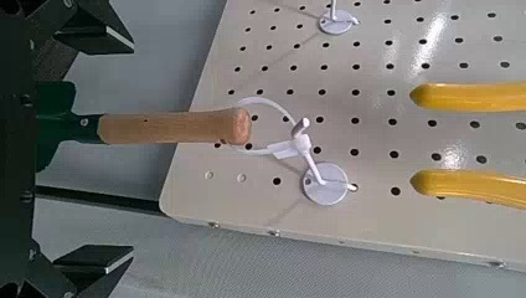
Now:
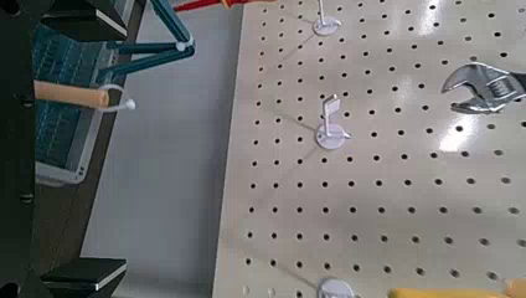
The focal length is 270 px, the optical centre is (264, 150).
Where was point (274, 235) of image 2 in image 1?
[255, 119]
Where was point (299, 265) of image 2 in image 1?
hidden
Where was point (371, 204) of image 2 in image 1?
[378, 86]
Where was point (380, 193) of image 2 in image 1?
[390, 75]
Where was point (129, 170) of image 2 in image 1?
[97, 73]
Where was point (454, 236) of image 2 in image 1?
[482, 119]
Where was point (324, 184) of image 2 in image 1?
[322, 69]
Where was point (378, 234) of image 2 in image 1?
[386, 116]
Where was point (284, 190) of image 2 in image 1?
[274, 73]
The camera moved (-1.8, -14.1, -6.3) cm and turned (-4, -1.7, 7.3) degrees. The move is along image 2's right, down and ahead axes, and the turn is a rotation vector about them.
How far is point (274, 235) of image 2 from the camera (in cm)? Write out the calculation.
In image 1: (255, 119)
Lens distortion: small
Corrected for the turn = (255, 119) rotated by (4, 1.7, -7.3) degrees = (258, 101)
Disparity in y = 101 - 235 = -134 px
Pixels from centre = 101 - 150 = -49 px
Depth = (focal length * move down - pixels from centre * move ahead) / disparity = (270 * (-14.1) - (-49) * (-6.3)) / (-134) = (-3807 - 308.7) / (-134) = -4115.7 / (-134) = 30.7 cm
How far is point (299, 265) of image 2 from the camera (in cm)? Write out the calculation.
In image 1: hidden, so can't triangulate
Estimated depth ~ 28.8 cm
